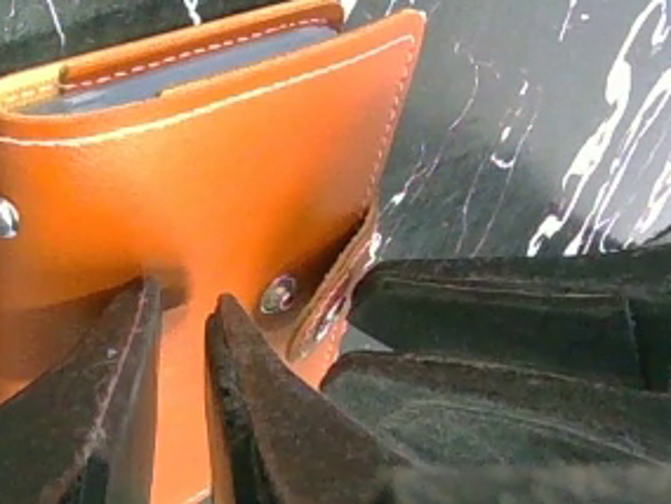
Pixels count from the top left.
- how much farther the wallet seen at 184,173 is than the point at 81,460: 5.1 cm
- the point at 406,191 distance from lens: 23.1 cm
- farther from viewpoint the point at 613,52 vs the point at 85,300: the point at 613,52
